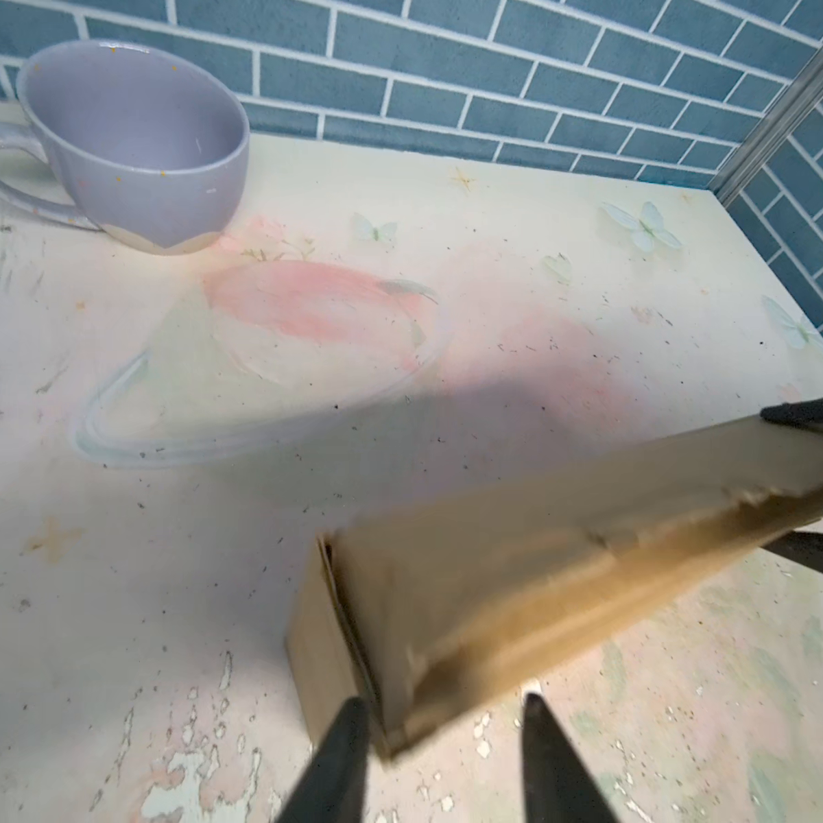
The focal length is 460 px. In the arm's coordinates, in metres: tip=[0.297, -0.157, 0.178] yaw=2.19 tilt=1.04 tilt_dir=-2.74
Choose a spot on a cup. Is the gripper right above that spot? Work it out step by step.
Cup: at (139, 129)
Where the gripper would land: (435, 717)
Offset right in the image ≈ -0.167 m
Offset up in the image ≈ 0.335 m
Image right, in the arm's axes = (cos(yaw), sin(yaw)) = (cos(2.19), sin(2.19)) = (-0.580, 0.814)
Image up, in the arm's axes = (-sin(yaw), cos(yaw)) = (-0.814, -0.580)
Move = offset right · image right + offset up · image up = -0.167 · (-0.580, 0.814) + 0.335 · (-0.814, -0.580) = (-0.176, -0.330) m
Goal = tip + move = (0.297, -0.157) + (-0.176, -0.330) = (0.121, -0.487) m
Distance to move = √((-0.176)² + (-0.330)²) = 0.374 m
Lined up (within 0.02 m)? 0.374 ≥ 0.02, so no
